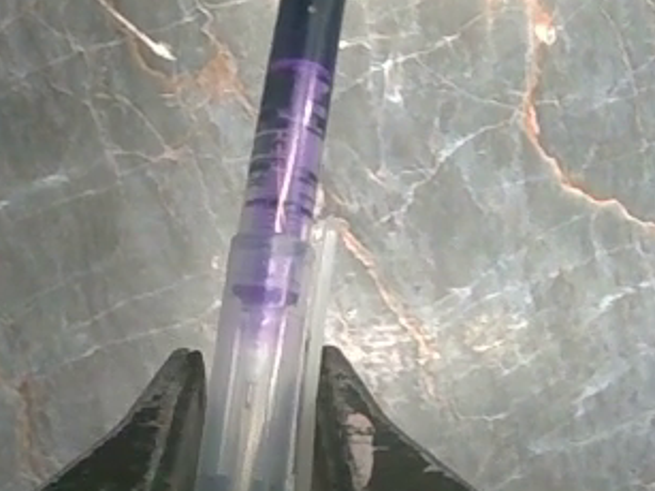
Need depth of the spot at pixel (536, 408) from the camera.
approx. 270 millimeters

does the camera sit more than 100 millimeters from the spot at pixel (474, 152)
yes

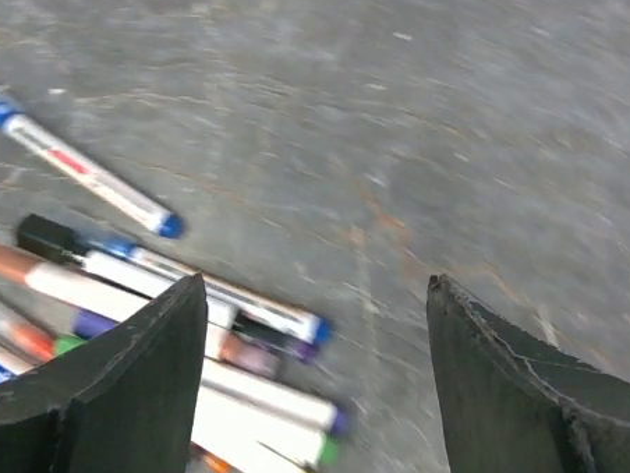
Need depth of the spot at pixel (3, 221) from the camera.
approx. 281 millimeters

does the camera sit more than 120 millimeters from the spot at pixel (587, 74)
yes

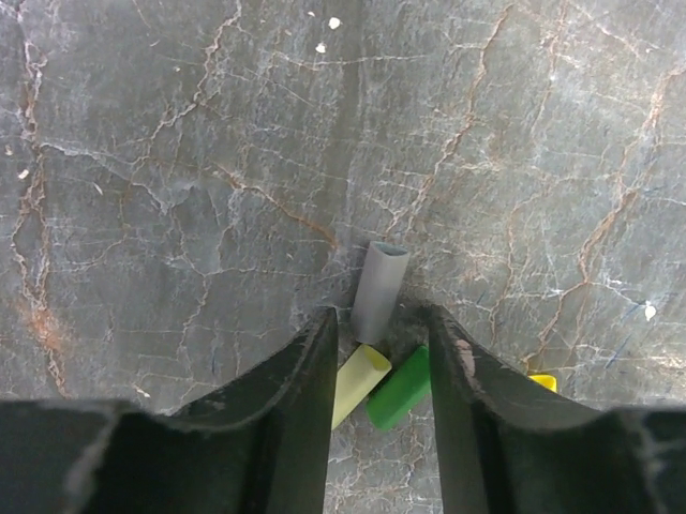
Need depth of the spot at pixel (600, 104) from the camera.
approx. 124 millimeters

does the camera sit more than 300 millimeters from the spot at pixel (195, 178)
no

